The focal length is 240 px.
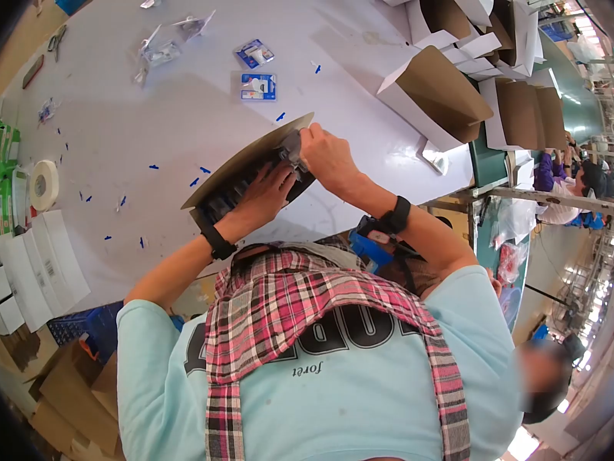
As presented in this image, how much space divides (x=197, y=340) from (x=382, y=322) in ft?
0.591

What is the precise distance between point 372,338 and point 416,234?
0.195 meters

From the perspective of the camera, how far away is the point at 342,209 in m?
0.621

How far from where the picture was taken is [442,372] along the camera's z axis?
14.6cm

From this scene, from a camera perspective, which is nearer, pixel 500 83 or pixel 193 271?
pixel 193 271

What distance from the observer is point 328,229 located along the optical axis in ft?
2.062

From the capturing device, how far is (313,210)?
0.618 meters

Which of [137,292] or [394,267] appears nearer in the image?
[137,292]

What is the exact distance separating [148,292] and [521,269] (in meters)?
1.671

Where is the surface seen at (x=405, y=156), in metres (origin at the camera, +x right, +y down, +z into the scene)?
(0.297, -0.220, 0.643)

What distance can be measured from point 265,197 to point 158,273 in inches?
8.87

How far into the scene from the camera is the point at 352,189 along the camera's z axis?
13.53 inches

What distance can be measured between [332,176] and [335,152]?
0.037m

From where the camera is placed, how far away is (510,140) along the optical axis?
611 millimetres

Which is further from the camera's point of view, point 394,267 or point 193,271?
point 394,267

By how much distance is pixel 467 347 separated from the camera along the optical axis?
0.164m

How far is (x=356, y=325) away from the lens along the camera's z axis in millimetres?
202

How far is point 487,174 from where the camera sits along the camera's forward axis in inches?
29.09

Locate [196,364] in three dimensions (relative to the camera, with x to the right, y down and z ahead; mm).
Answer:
(-102, 123, 174)

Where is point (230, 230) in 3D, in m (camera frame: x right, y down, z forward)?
(-0.126, 0.000, 0.378)

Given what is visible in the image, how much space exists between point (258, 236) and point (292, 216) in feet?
0.334
